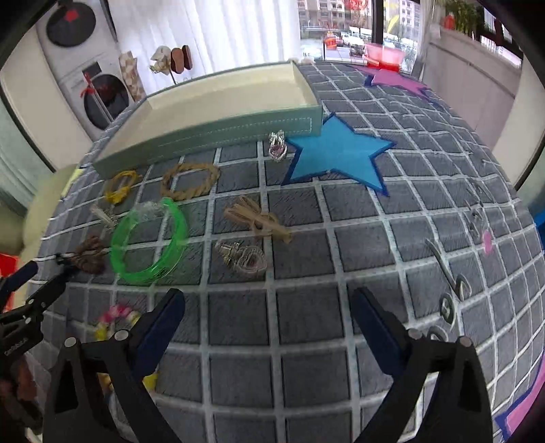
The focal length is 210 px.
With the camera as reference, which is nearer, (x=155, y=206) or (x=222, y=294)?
(x=222, y=294)

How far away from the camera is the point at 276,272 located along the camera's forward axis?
0.422 feet

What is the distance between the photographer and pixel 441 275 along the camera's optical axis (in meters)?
0.107

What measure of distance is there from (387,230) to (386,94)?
27.0 centimetres

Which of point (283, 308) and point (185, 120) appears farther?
point (185, 120)

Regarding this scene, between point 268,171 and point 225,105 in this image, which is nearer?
point 268,171

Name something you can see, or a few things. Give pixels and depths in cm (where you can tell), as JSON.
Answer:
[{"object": "green bangle", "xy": [149, 242]}, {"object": "tan rope bracelet", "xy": [190, 179]}, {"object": "small crystal charm", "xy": [277, 146], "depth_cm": 18.2}]

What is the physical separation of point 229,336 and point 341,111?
26.4cm

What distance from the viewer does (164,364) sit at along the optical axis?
105 millimetres

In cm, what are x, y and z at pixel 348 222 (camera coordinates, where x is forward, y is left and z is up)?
(14.0, -5.7, 0.7)

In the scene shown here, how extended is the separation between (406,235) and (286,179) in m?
0.105

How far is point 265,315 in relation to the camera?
0.116 meters

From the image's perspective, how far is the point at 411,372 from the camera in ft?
0.141

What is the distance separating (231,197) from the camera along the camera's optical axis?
0.543 feet

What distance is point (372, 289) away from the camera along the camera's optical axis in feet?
0.373

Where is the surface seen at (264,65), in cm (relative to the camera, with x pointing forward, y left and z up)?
(27.8, 0.4, 28.8)

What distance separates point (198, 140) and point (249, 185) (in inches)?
3.26

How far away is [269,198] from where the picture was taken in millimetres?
160
